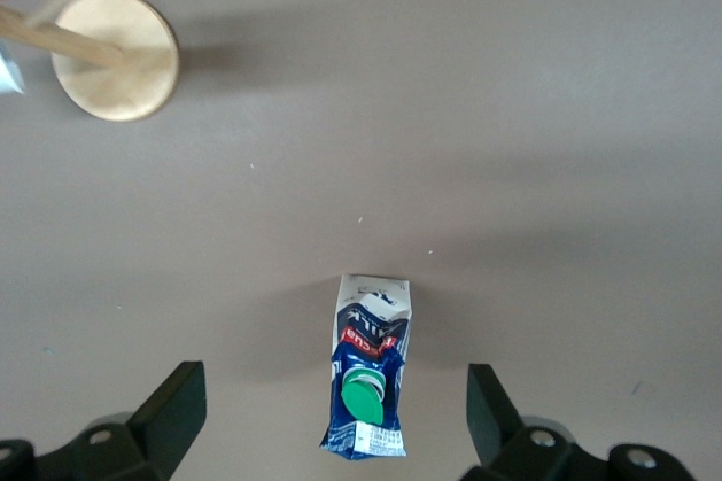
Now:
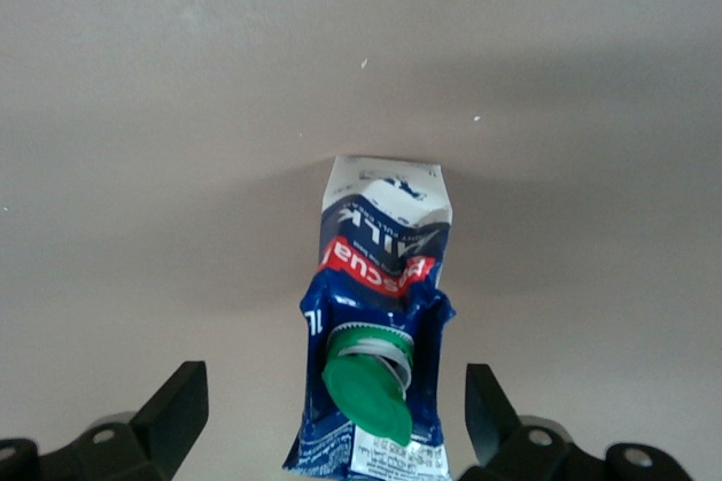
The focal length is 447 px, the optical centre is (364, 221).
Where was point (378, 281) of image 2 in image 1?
[368, 349]
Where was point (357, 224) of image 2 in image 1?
[357, 319]
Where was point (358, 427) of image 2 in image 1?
[358, 423]
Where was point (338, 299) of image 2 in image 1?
[349, 356]
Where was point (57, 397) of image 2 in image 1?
hidden
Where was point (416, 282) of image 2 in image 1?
[386, 349]
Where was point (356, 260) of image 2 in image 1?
[357, 337]
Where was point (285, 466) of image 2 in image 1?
[321, 445]
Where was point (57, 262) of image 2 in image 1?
[147, 344]
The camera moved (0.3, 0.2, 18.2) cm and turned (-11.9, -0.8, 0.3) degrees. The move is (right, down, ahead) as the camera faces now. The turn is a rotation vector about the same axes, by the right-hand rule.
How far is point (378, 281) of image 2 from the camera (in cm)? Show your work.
Match in image 1: (368, 349)
Lens distortion: small
Without the rotation = (368, 349) rotated by (11.9, 0.8, -0.3) degrees = (374, 253)
Shift in y = 253 − 281 = -28 px
Pixels from centre = 253 − 221 = 32 px
Depth = (focal length × move down − pixels from centre × move ahead) / shift = (447 × 0.2 − 32 × 18.2) / (-28) = (89.4 − 582.4) / (-28) = -493 / (-28) = 17.6 cm
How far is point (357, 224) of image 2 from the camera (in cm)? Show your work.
Match in image 1: (357, 319)
Lens distortion: small
Without the rotation = (357, 319) rotated by (11.9, 0.8, -0.3) degrees = (364, 225)
Shift in x = 364 − 357 = 7 px, too small to triangulate
Depth by eye ≈ 19.7 cm
